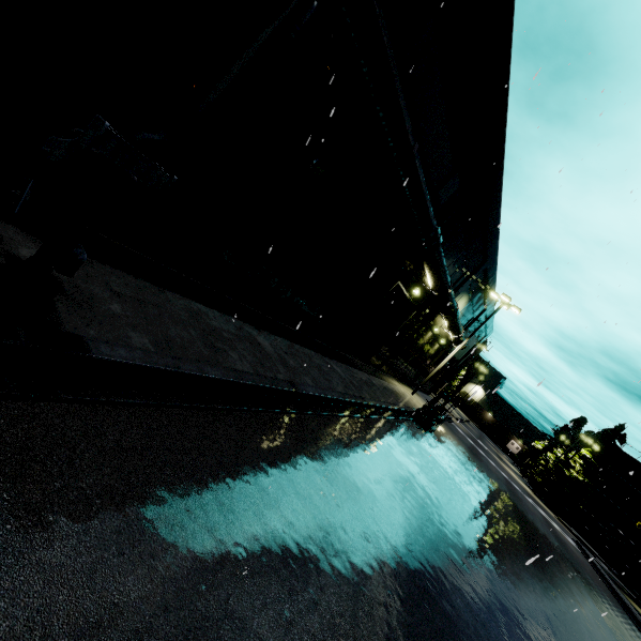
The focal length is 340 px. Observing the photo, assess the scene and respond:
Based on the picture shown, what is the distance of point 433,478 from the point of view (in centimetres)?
1181

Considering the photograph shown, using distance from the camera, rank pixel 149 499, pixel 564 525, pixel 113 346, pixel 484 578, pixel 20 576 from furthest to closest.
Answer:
pixel 564 525, pixel 484 578, pixel 113 346, pixel 149 499, pixel 20 576

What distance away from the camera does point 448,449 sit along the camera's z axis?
20.0 m

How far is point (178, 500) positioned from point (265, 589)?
1186mm

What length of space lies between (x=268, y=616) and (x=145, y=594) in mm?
1202

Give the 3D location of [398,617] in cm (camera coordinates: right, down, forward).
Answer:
(100, 381, 448)

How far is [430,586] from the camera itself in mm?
5748

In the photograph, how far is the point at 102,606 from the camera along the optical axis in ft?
7.39

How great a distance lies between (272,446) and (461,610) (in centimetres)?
429

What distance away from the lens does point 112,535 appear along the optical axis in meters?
2.64

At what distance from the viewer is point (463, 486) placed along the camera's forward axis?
14.7m

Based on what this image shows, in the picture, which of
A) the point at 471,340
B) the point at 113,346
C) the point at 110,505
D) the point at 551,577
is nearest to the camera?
the point at 110,505

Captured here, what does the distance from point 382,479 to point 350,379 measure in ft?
17.8

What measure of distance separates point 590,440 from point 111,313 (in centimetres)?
5680

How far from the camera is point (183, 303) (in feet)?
21.8

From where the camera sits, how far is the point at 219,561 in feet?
10.4

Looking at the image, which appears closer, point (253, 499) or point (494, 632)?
point (253, 499)

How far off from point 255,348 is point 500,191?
14831 mm

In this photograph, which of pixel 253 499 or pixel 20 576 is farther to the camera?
pixel 253 499

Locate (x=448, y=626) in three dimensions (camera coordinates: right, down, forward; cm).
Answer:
(191, 456, 522)

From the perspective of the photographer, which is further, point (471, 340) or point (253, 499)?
point (471, 340)

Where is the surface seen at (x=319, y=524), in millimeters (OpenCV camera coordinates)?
(-16, 2818, 4771)

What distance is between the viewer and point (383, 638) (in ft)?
13.1
